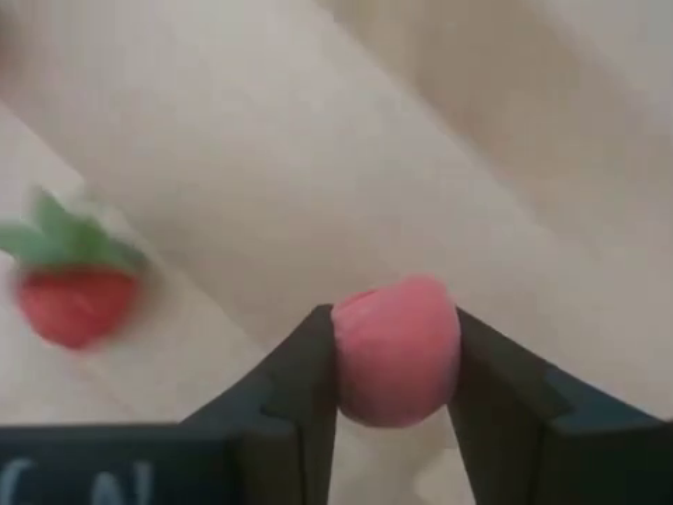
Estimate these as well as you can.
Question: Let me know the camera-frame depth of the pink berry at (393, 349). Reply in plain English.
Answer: The pink berry at (393, 349) is at a depth of 3.3 inches.

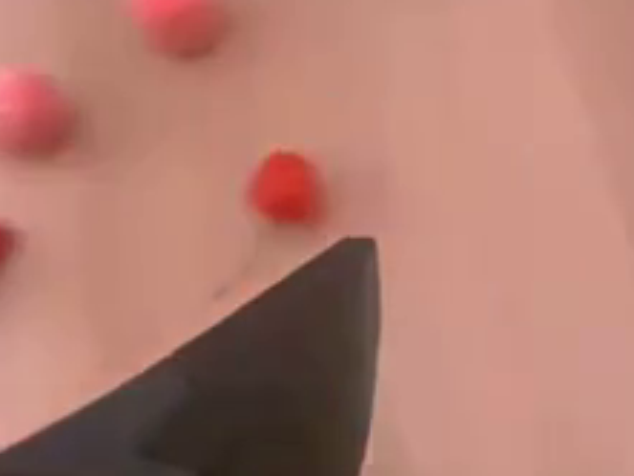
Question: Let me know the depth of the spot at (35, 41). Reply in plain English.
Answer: The spot at (35, 41) is at a depth of 15.8 inches.

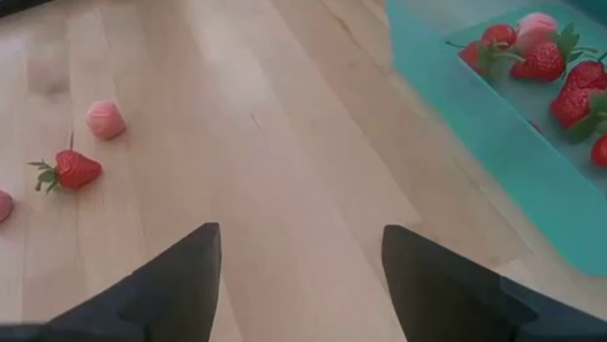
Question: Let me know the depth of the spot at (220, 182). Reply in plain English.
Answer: The spot at (220, 182) is at a depth of 12.3 inches.

